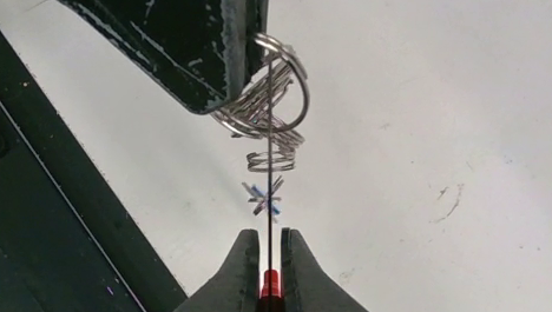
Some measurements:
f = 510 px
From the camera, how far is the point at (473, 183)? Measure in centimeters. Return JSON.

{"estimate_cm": 45.8}

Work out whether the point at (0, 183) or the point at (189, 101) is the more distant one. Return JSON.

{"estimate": "point at (0, 183)"}

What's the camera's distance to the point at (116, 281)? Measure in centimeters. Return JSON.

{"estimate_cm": 40.9}

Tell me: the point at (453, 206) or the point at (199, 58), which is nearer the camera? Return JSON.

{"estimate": "point at (199, 58)"}

